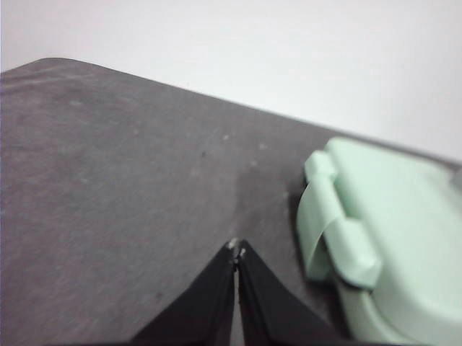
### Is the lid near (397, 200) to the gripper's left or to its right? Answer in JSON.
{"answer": "right"}

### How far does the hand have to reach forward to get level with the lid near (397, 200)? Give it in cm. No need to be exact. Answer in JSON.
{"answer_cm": 17}

